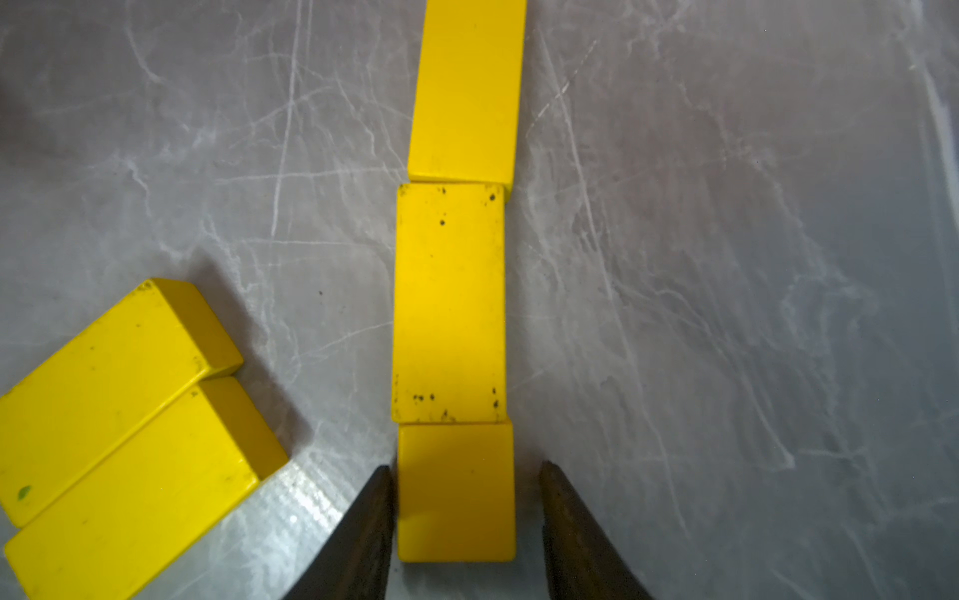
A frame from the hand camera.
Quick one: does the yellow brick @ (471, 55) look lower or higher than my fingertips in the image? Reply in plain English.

The yellow brick @ (471, 55) is higher in the image.

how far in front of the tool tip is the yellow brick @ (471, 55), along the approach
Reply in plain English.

Looks like 0.059 metres.

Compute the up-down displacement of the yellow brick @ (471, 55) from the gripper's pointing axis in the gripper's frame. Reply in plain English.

Moving 0.103 metres up aligns it.

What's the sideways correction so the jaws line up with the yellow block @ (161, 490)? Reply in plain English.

Around 0.080 metres left.

